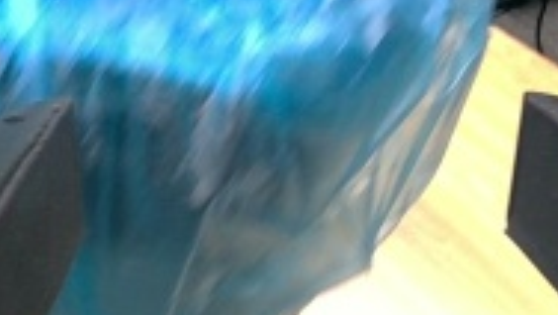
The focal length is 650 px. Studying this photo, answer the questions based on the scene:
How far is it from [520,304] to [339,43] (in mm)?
340

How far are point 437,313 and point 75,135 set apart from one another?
0.36 metres

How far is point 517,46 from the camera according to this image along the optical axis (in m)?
0.63

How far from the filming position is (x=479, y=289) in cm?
43.5

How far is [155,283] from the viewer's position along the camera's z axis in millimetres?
169

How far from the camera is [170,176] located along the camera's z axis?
0.15 meters

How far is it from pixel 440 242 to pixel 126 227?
0.34m

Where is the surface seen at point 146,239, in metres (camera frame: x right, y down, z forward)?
(-0.032, 0.020, 0.158)

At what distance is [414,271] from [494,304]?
5.3 centimetres

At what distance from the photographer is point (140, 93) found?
5.45 inches

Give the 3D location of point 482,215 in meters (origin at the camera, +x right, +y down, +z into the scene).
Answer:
(0.145, 0.041, 0.478)

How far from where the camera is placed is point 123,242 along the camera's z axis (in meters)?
0.16

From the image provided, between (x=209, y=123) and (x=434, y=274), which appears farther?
(x=434, y=274)

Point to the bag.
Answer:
(105,19)

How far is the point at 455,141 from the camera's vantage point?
0.53m

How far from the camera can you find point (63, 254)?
93 millimetres
